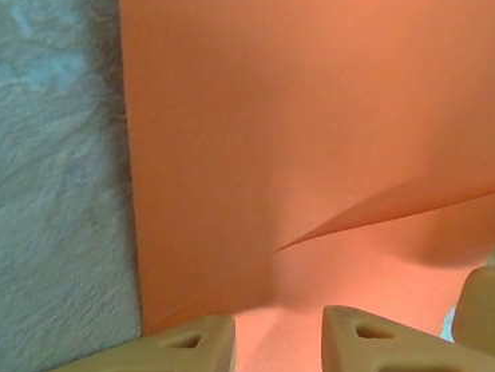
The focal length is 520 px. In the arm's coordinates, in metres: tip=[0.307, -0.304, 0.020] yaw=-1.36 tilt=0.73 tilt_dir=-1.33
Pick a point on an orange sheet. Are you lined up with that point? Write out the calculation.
Orange sheet: at (336, 0)
Going straight down, the gripper lands at: (259, 321)
Error right in the picture ~ 0.015 m
Error up in the picture ~ 0.056 m
Picture right, in the arm's axes = (cos(yaw), sin(yaw)) = (cos(-1.36), sin(-1.36)) = (0.209, -0.978)
Picture up, in the arm's axes = (-sin(yaw), cos(yaw)) = (0.978, 0.209)
Move = error right * picture right + error up * picture up = 0.015 * (0.209, -0.978) + 0.056 * (0.978, 0.209) = (0.058, -0.003) m
Goal = tip + move = (0.307, -0.304) + (0.058, -0.003) = (0.365, -0.307) m
Distance to move = sqrt(0.058**2 + (-0.003)**2) = 0.058 m
Lined up (within 0.02 m)? 0.058 >= 0.02, so no
